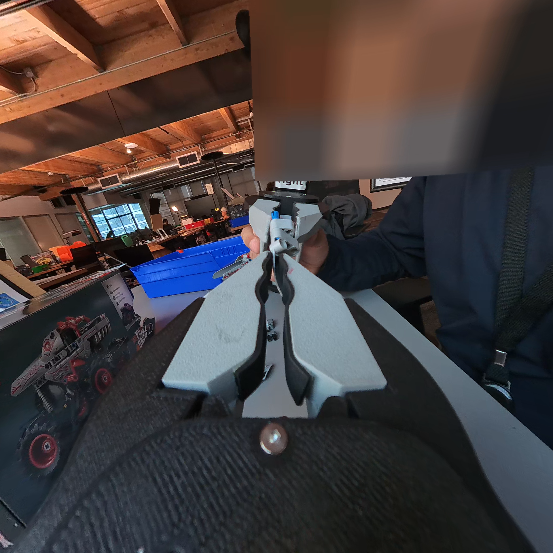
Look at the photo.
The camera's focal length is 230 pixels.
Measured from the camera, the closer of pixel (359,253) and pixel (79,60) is pixel (359,253).
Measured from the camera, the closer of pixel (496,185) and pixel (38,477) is pixel (38,477).
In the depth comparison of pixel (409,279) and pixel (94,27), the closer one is pixel (409,279).
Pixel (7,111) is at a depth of 3400 millimeters.
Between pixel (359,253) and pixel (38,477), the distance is 430 millimeters.
